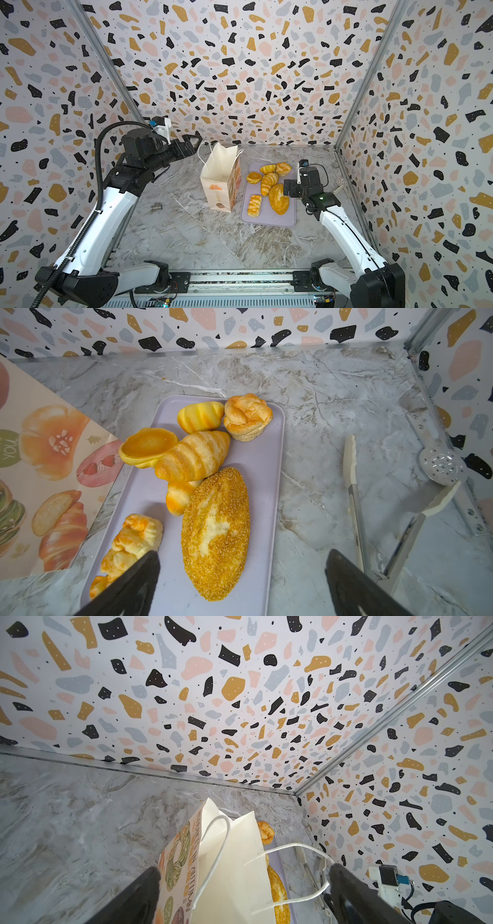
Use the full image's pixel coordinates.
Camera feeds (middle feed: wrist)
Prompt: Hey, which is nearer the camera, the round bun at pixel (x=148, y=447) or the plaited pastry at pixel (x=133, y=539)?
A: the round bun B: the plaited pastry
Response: B

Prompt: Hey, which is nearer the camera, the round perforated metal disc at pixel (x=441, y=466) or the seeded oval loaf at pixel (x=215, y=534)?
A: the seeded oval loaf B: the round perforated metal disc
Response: A

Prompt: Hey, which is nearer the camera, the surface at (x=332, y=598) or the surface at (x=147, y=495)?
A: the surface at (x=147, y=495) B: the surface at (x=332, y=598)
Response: B

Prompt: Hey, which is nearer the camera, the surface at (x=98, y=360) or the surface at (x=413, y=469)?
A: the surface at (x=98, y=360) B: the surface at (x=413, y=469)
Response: B

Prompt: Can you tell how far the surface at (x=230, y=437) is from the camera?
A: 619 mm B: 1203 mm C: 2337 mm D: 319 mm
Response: D

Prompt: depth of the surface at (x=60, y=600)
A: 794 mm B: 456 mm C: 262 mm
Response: C

